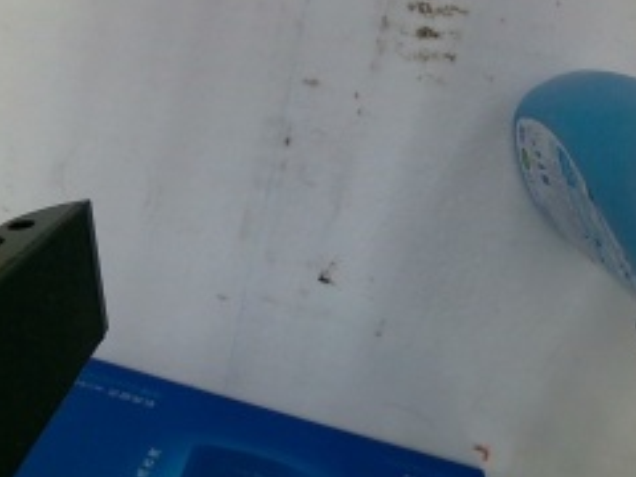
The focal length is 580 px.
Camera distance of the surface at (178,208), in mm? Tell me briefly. Measured from the camera, the surface at (178,208) is 308 mm away.
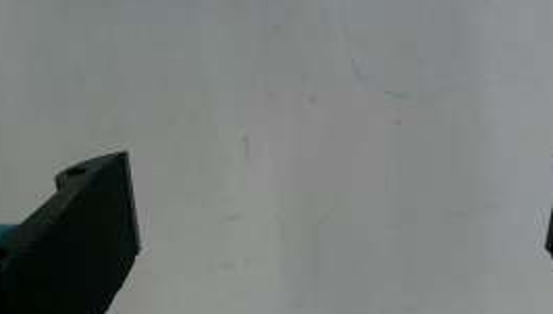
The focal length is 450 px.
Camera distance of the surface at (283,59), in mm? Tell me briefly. Measured from the camera, the surface at (283,59) is 241 mm away.
